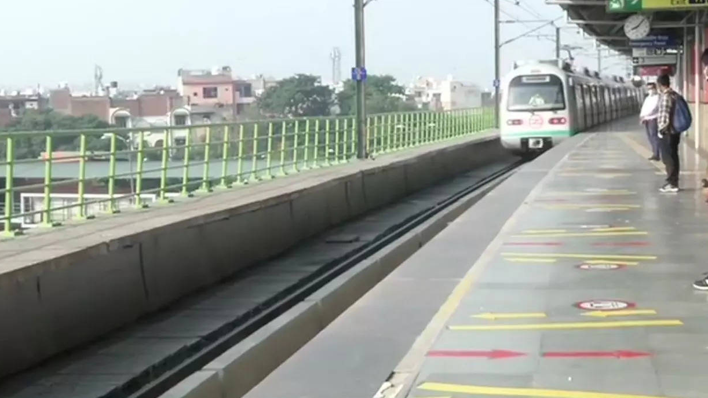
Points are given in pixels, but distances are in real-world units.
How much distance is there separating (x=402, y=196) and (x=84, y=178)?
14.9 meters

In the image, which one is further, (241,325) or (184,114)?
(184,114)

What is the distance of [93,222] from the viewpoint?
13.3m

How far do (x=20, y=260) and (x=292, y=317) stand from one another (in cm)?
249

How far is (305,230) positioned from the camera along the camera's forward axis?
18.4 metres

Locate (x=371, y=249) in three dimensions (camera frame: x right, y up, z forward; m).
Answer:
(0.28, -0.80, 17.45)

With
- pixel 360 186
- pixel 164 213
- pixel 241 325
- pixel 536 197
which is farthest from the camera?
pixel 360 186

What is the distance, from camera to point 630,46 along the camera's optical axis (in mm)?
44291

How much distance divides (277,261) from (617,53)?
62.3 metres

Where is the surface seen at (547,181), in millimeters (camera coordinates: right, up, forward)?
(3740, 347, 21556)

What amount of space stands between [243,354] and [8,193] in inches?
139

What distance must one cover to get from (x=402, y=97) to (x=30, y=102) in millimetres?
26490

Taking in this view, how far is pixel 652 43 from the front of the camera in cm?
3761

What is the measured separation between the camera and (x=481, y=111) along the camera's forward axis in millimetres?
55768

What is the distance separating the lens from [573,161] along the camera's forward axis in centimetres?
2655

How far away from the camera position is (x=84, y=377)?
8.88 metres

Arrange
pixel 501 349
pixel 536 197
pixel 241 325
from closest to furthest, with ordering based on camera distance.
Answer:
pixel 501 349 < pixel 241 325 < pixel 536 197

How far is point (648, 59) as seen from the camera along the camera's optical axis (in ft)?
133

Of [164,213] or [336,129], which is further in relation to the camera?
[336,129]

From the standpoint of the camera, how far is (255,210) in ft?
51.1

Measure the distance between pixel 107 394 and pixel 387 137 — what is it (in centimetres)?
2509

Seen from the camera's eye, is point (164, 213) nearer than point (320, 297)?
No

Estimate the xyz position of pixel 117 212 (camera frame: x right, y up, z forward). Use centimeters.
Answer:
(-307, -18, 1451)
